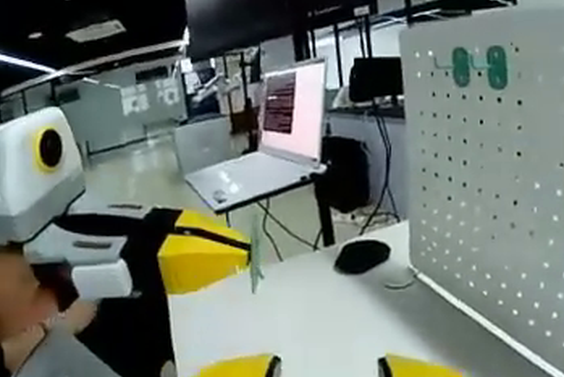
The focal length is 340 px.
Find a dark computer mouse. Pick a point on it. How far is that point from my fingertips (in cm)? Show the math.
Where the fingertips would meet: pixel (351, 335), depth: about 12.8 cm
Dark computer mouse: pixel (359, 256), depth: about 58.3 cm
Forward = object depth - fingertip depth = 58.3 - 12.8 = 45.5 cm
Right of the fingertips: about 5.2 cm
Down from the fingertips: about 4.9 cm
Straight-line distance = sqrt(forward^2 + right^2 + down^2) = sqrt(45.5^2 + 5.2^2 + 4.9^2) = 46.1 cm
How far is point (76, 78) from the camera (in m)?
4.482
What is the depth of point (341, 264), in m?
0.567
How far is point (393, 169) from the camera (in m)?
2.535
